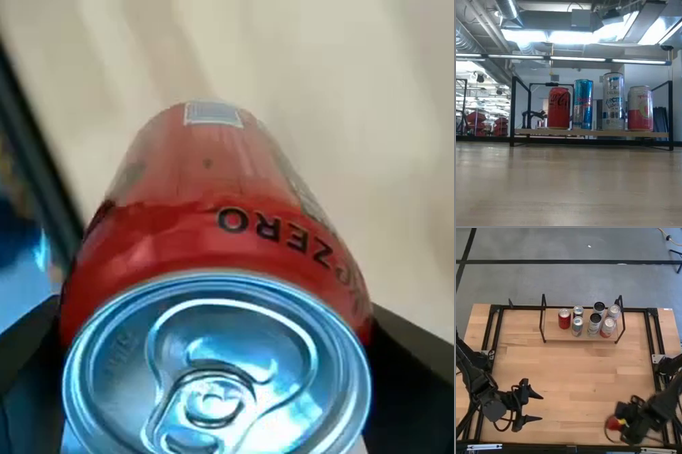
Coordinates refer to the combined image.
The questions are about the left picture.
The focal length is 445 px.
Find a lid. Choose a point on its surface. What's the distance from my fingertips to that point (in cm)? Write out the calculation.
Where the fingertips would meet: at (213, 322), depth ≈ 10.9 cm
Lid: at (215, 385), depth ≈ 7.5 cm
Ahead = object depth − fingertip depth = 7.5 − 10.9 = -3.4 cm
Right of the fingertips ≈ -0.3 cm
Down from the fingertips ≈ 0.5 cm
Total distance = √(ahead² + right² + down²) = √((-3.4)² + (-0.3)² + 0.5²) = 3.4 cm
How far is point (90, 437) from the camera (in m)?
0.080
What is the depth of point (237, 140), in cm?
10.8
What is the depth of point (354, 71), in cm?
21.5
